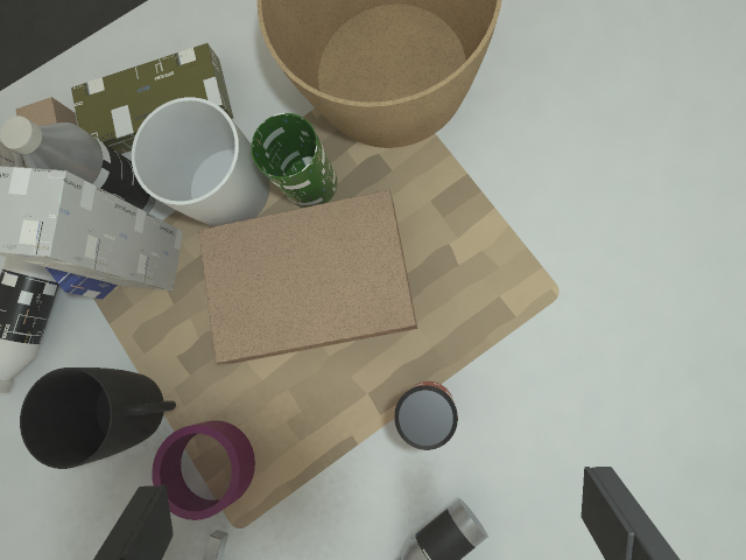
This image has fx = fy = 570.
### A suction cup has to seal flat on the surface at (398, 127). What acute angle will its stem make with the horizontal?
8 deg

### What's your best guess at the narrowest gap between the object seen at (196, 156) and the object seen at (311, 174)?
0.011 m

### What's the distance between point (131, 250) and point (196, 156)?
0.152 m

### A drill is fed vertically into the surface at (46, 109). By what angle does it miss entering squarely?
0 deg

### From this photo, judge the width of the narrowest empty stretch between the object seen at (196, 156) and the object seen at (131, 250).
0.020 m

